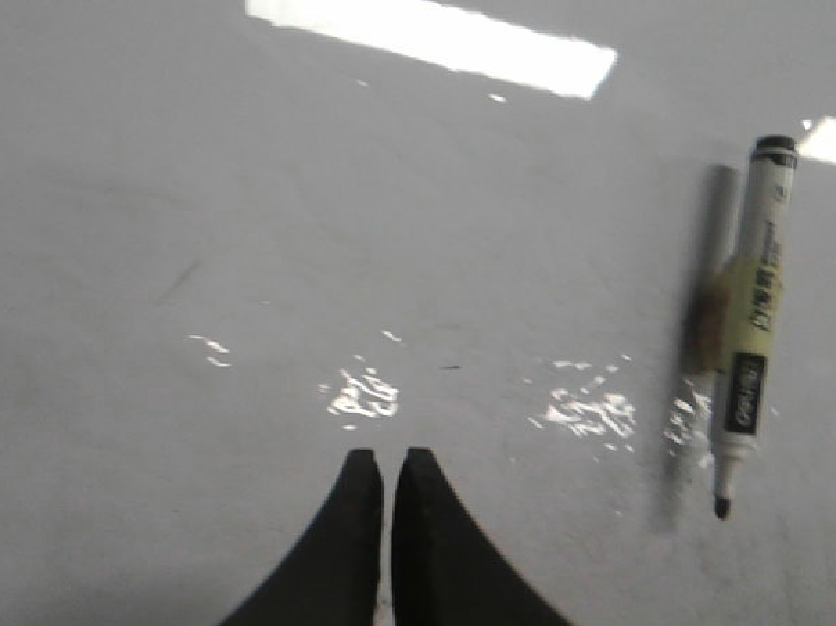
What side-to-side motion aligns the claw with the marker seen at (754, 266)? Use a full sentence. Answer: Seen from the wrist camera, the marker seen at (754, 266) is offset from the fingertips by 12.5 centimetres to the right.
In the end effector frame, what up/down move lines me up with the marker seen at (754, 266)? Use a full sentence. Answer: Seen from the wrist camera, the marker seen at (754, 266) sits off the gripper axis vertically, at 0.2 centimetres up.
Robot, how far forward along the tool axis is the marker seen at (754, 266) from your fingertips? Use a full sentence. Answer: Along the tool axis, the marker seen at (754, 266) sits beyond the tool tip by 12.5 centimetres.
